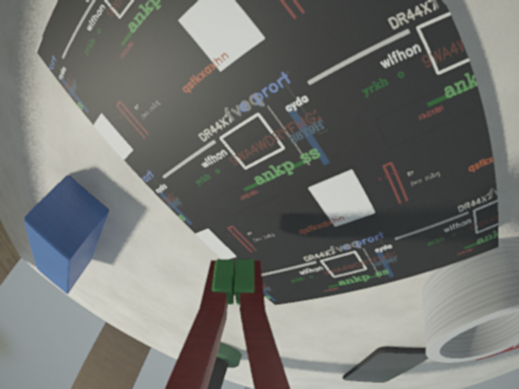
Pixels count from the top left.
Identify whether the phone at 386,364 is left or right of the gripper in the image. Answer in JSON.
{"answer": "right"}

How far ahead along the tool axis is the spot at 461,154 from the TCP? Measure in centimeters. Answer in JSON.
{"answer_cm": 0.5}

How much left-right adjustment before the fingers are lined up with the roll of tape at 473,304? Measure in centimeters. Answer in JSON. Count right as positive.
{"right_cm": 12.7}

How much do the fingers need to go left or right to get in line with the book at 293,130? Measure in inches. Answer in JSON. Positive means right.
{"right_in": 0.9}

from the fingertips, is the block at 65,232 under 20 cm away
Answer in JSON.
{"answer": true}

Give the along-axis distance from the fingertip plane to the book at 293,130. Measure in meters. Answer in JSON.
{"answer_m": 0.021}

